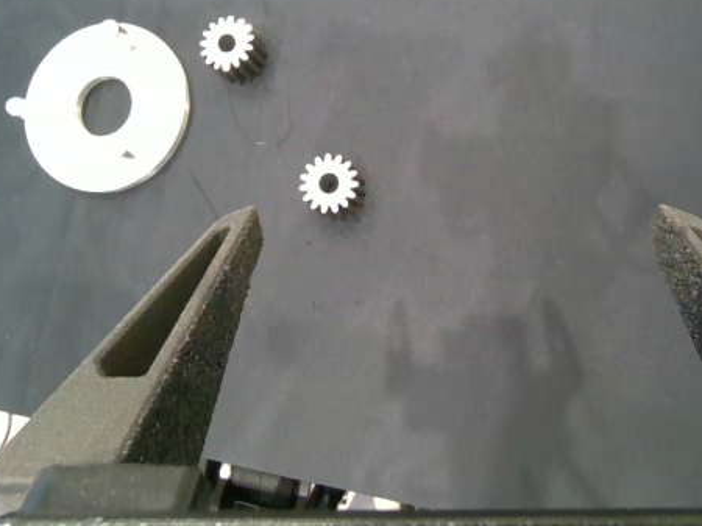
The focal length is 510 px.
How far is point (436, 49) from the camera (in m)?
0.376
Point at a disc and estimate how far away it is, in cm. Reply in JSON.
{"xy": [153, 120], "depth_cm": 39.2}
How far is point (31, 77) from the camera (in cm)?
41.9
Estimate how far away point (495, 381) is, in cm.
34.6
